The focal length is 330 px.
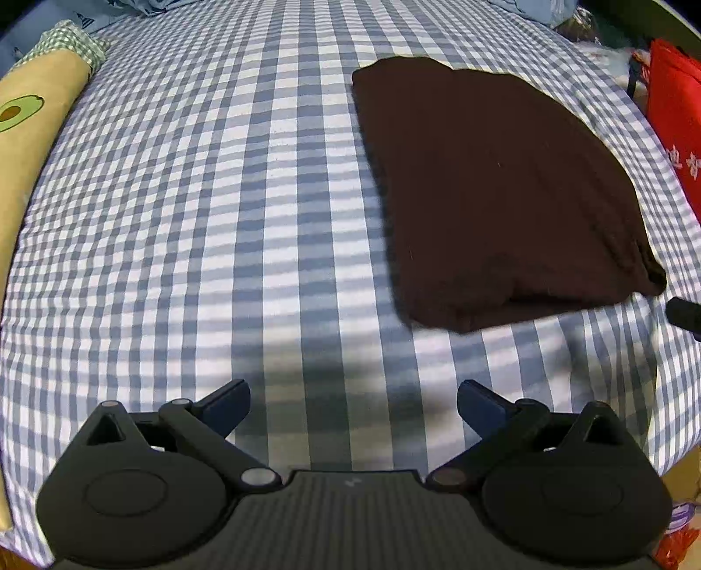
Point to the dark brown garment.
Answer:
(495,193)

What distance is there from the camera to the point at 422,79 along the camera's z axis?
13.68 inches

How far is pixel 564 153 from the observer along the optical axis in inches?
11.92

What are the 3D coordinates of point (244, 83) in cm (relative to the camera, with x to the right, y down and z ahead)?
(-16.3, -32.4, 38.3)

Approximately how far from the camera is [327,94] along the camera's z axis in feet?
1.221

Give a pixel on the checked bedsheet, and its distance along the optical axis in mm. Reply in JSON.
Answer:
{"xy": [196, 228], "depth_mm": 300}

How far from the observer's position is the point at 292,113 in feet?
1.170

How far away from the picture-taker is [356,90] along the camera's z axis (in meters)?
0.358

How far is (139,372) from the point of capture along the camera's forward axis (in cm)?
25.2

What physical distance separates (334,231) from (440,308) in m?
0.120

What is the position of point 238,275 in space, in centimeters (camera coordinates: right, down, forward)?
(-10.5, -2.6, 28.1)

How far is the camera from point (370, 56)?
41.6cm

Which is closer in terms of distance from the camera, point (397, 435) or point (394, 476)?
point (394, 476)

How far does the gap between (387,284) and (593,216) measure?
0.799 ft

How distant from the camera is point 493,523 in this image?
4.4cm

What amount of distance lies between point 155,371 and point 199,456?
0.233 metres

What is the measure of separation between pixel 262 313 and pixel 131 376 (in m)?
0.146

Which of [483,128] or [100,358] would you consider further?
[483,128]

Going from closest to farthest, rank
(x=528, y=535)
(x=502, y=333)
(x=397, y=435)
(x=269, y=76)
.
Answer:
(x=528, y=535)
(x=397, y=435)
(x=502, y=333)
(x=269, y=76)
